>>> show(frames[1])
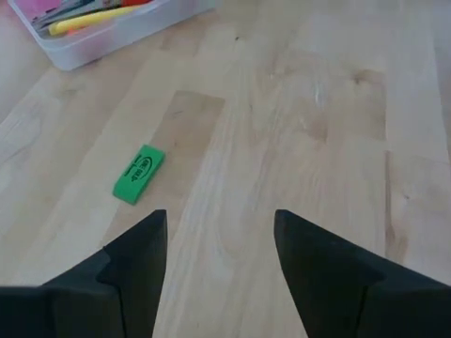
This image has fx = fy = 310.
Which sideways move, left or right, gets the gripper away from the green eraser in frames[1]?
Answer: right
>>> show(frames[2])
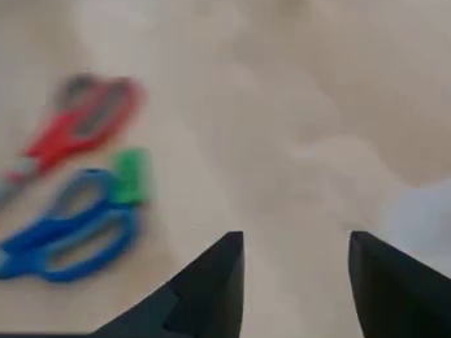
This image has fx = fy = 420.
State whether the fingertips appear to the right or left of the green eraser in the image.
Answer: right
